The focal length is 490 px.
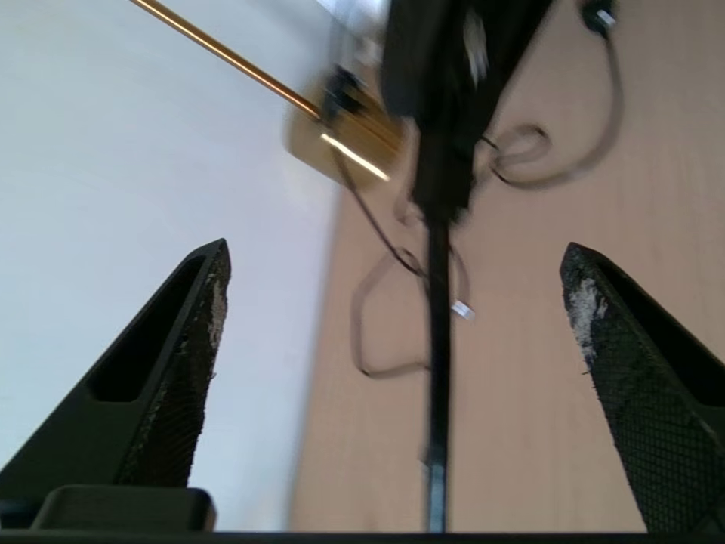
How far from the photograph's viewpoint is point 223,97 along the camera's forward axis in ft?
1.931

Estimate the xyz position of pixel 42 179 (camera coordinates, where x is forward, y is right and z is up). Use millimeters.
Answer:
(437, -289, 83)

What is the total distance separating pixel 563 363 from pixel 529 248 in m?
0.109

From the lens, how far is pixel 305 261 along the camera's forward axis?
2.056ft

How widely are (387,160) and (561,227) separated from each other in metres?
0.246

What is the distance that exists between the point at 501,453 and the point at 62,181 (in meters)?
0.459

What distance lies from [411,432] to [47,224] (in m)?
0.384

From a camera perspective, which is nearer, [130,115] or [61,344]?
[61,344]

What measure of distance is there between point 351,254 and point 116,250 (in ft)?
0.880

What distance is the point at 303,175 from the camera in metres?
0.652

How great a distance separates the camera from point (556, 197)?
17.72 inches

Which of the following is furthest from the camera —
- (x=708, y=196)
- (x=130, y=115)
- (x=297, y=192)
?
(x=297, y=192)

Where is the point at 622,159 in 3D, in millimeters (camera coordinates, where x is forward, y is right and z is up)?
(419, 219, 94)

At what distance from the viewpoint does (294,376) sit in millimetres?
584

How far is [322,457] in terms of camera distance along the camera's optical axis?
0.538m

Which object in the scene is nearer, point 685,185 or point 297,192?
point 685,185

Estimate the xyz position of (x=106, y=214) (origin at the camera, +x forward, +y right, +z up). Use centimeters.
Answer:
(46.9, -24.7, 5.5)

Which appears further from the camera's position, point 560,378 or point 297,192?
point 297,192

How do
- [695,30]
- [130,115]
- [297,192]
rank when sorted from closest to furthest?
1. [695,30]
2. [130,115]
3. [297,192]

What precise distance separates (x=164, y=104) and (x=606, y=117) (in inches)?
17.54

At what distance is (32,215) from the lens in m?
0.425

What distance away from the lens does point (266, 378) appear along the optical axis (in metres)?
0.557

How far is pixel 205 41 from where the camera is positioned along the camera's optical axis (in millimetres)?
505
